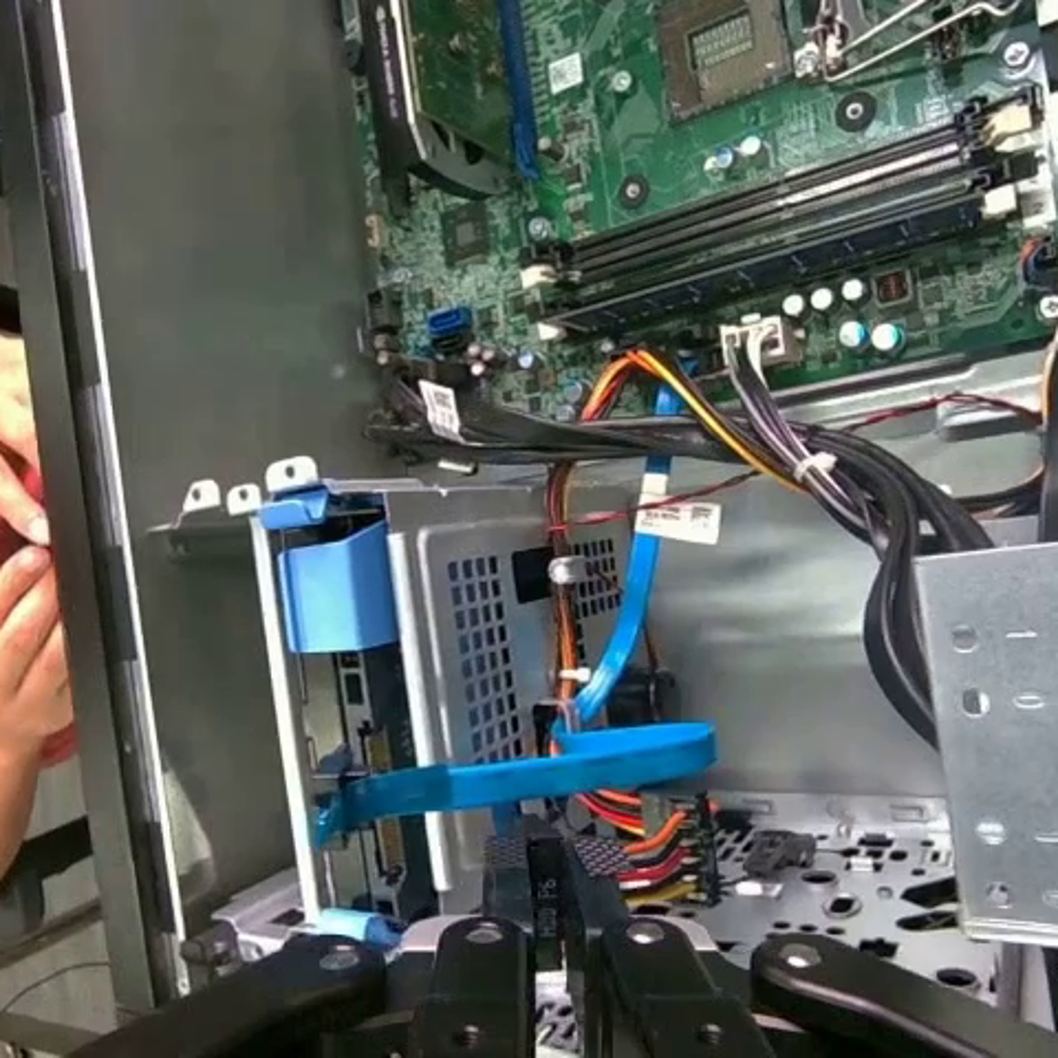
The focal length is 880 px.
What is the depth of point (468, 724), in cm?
22.9
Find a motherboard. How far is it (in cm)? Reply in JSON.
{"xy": [600, 175], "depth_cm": 31.7}
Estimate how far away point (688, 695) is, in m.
0.33
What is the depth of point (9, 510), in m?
0.46
